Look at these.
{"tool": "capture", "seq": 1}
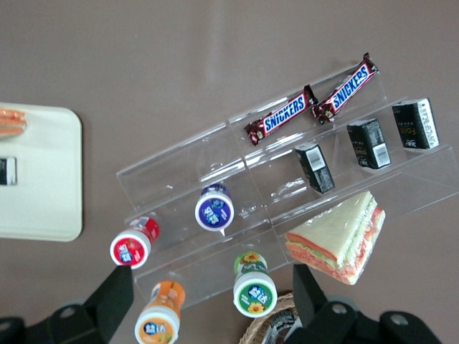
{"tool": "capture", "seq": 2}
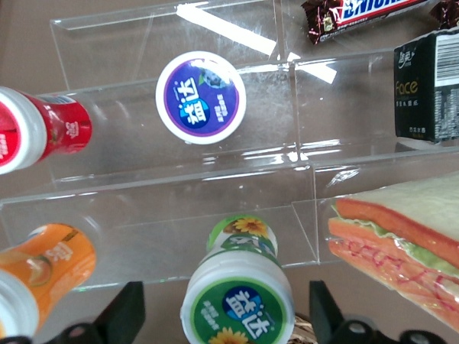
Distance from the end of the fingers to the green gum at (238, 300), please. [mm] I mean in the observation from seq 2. Roughly 17 mm
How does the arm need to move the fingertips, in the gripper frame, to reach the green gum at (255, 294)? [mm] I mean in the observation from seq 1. 38 mm right, 125 mm down, 179 mm forward
